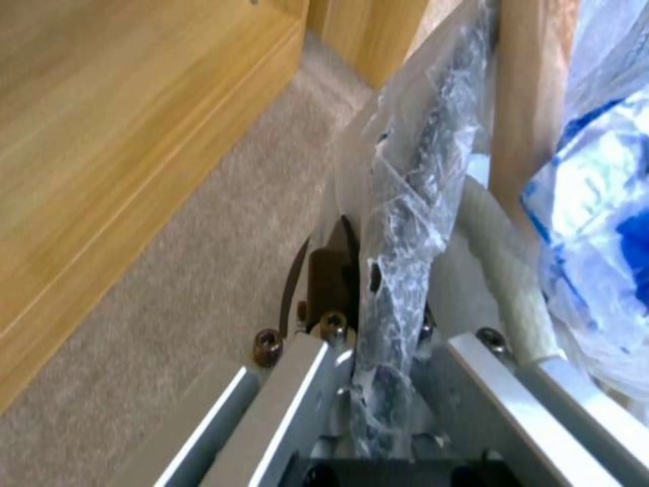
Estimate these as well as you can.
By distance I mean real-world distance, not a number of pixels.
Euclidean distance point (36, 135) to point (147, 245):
0.15 m
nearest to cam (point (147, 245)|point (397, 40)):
point (147, 245)
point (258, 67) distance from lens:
0.48 m
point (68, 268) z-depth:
0.34 m
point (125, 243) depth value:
0.40 m
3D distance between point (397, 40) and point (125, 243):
0.46 m
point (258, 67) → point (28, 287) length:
0.34 m
